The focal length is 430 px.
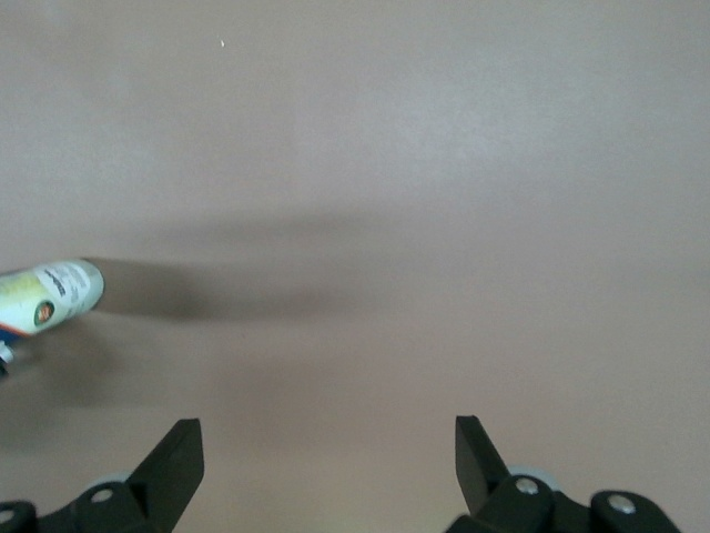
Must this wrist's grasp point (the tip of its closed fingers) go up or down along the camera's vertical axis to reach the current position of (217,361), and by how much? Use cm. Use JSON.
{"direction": "down", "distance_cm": 6.8}

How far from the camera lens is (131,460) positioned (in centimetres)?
63.1

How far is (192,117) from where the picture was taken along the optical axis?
1.685 feet

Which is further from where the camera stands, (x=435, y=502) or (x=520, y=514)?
(x=435, y=502)

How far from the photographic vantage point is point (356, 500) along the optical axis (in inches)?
24.66

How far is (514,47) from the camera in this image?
478 mm

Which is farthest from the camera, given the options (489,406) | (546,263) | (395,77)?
(489,406)

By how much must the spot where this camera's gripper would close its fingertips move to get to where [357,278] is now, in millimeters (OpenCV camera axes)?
(11, -47, 385)

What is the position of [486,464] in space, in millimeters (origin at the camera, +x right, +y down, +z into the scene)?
(35, 53, 116)

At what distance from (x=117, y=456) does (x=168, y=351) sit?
19.7cm

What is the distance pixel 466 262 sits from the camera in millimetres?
537

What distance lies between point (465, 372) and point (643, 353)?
23.1 centimetres

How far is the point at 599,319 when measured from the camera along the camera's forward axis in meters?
0.545

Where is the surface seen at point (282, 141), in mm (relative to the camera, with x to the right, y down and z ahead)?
(-90, -152, 515)

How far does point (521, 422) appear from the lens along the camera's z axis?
1.916 ft

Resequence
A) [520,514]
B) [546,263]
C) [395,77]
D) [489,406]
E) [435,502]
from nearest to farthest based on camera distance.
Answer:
[520,514], [395,77], [546,263], [489,406], [435,502]

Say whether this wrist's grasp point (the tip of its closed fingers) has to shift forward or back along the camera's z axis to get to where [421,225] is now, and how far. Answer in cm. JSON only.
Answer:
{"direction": "forward", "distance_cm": 36.6}

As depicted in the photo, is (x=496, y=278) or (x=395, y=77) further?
(x=496, y=278)

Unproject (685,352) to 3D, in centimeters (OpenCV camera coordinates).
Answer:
(42.3, 10.9, 54.9)

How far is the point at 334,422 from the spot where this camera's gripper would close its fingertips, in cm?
46.2

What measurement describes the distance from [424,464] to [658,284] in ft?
1.276

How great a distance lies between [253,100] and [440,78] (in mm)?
220

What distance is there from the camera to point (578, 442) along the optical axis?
587 mm

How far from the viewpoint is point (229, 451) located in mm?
617

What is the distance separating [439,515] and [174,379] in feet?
1.414

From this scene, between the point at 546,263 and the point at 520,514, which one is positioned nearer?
the point at 520,514

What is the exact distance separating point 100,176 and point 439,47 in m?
0.440
